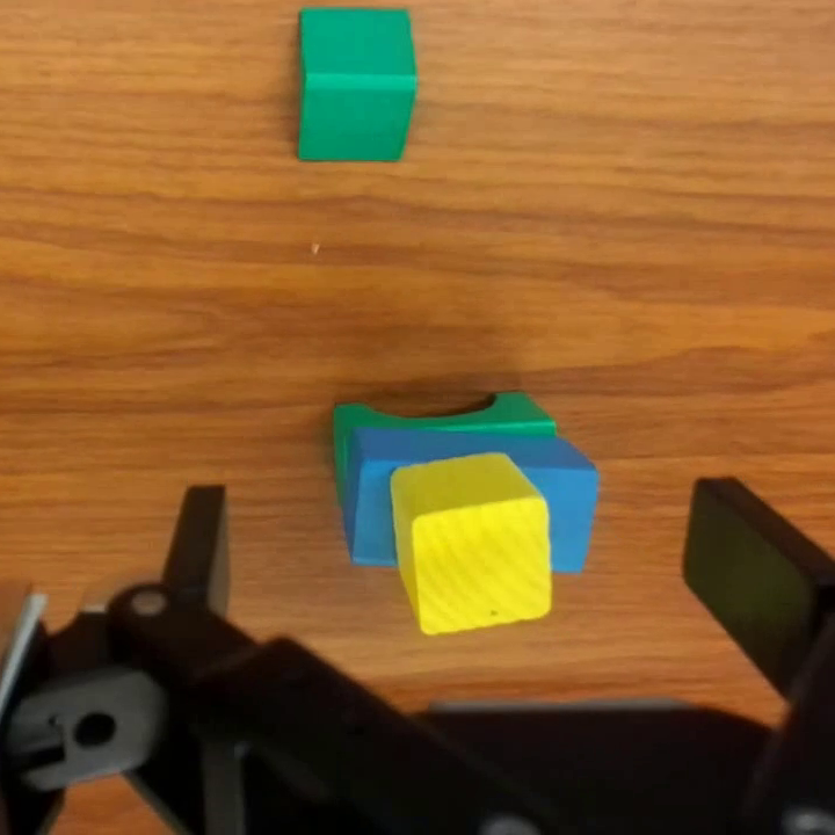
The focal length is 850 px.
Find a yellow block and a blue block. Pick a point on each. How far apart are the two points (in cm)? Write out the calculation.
Yellow block: at (479, 561), depth ≈ 19.3 cm
Blue block: at (568, 494), depth ≈ 22.0 cm
Gap in the image plane ≈ 3.1 cm
Depth gap = 22.0 - 19.3 = 2.7 cm
Distance = √(gap in the image plane² + depth gap²) = √(3.1² + 2.7²) = 4.1 cm
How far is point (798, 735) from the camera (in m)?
0.083
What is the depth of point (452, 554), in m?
0.192
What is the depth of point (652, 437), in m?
0.282
